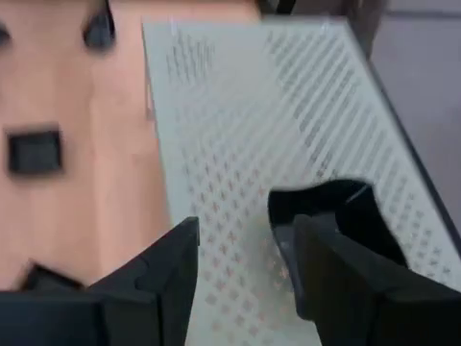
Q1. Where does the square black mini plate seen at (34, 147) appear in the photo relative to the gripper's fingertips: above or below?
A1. In the photo, the square black mini plate seen at (34, 147) is above the gripper's fingertips.

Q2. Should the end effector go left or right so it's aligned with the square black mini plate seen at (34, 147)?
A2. Confirmed: left.

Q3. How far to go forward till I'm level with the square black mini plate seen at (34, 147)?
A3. 270 mm from the fingertips.

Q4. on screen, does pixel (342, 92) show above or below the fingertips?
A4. In the image, pixel (342, 92) is above the fingertips.

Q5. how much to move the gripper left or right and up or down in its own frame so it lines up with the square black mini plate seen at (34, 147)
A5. You'd move 230 mm left and 45 mm down.

